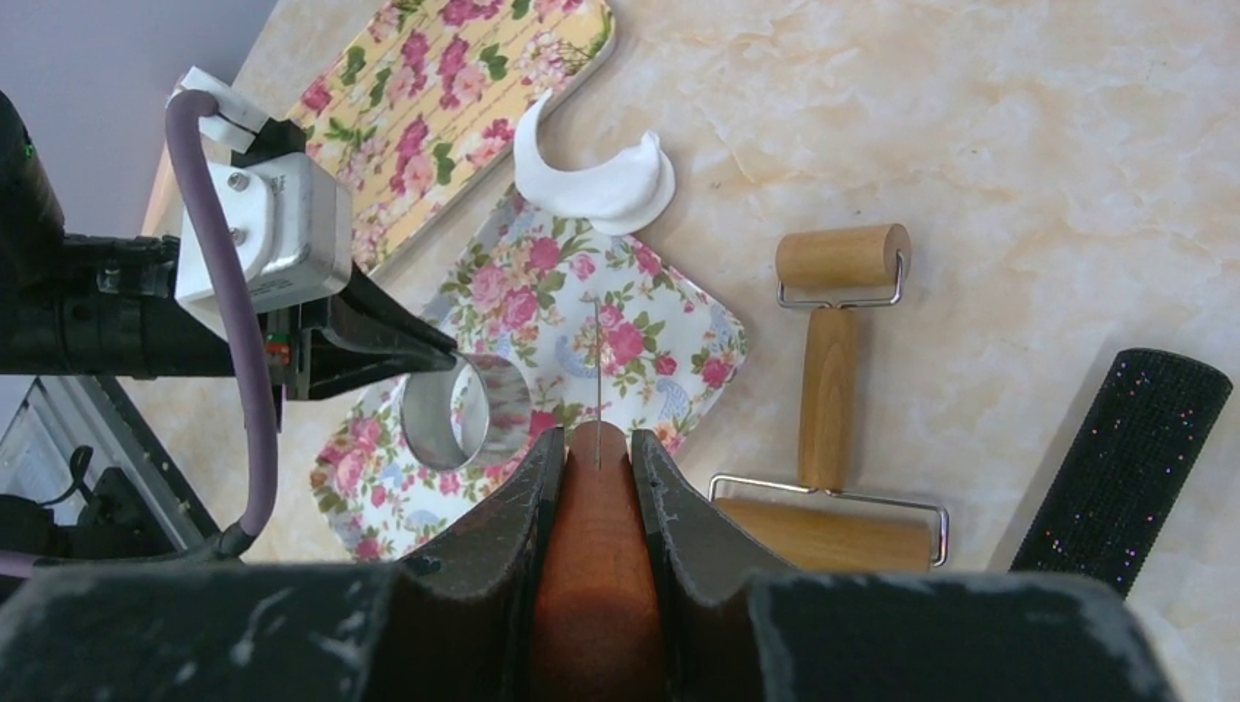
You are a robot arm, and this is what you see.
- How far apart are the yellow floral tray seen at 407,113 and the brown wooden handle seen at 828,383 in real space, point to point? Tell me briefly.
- 40.7 centimetres
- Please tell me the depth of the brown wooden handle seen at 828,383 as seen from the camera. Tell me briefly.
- Estimated at 31.2 centimetres.
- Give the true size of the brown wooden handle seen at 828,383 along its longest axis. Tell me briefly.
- 8.8 centimetres.
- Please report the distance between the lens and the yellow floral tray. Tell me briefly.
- The camera is 51.8 centimetres from the yellow floral tray.
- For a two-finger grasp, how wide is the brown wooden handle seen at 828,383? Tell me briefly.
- Looks like 2.5 centimetres.
